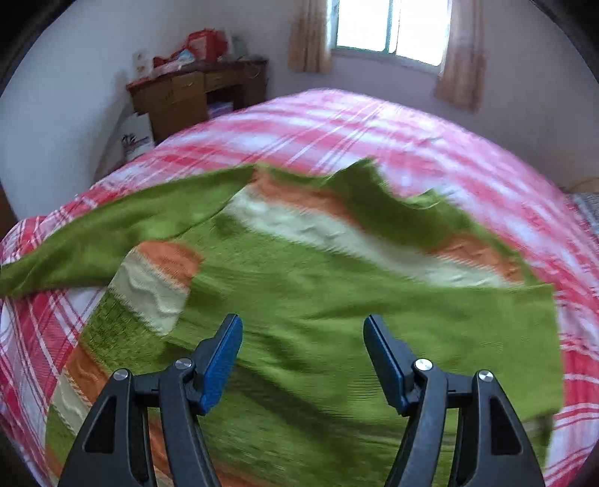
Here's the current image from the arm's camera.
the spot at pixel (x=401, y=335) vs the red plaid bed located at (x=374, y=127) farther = The red plaid bed located at (x=374, y=127).
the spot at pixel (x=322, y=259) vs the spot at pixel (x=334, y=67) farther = The spot at pixel (x=334, y=67).
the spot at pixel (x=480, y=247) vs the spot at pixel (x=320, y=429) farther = The spot at pixel (x=480, y=247).
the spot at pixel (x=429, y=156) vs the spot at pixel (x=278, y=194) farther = The spot at pixel (x=429, y=156).
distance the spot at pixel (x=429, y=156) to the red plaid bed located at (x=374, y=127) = 6.9 inches.
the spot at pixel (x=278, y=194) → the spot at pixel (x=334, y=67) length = 79.6 inches.
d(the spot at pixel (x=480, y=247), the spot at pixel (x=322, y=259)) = 7.0 inches.
